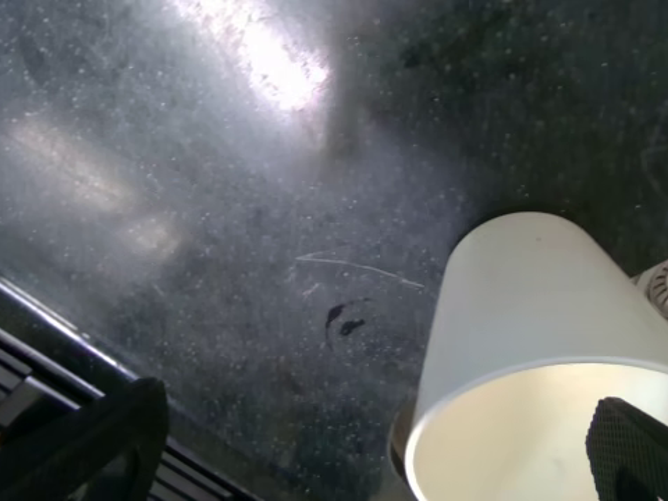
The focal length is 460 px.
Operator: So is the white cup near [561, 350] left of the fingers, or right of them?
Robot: right
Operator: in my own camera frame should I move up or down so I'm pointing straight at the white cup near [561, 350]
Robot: up
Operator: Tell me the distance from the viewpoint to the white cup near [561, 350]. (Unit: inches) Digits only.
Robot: 3.5
